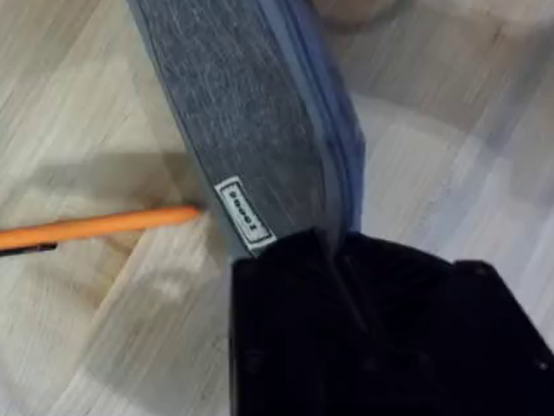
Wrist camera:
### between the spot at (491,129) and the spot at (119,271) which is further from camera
The spot at (491,129) lies farther out.

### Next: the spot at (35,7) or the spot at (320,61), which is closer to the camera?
The spot at (320,61) is closer to the camera.

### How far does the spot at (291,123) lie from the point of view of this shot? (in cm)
21.5 centimeters.

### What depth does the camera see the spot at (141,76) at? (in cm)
Approximately 26.5 centimeters.

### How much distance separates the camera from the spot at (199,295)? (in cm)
Roughly 26.9 centimeters.

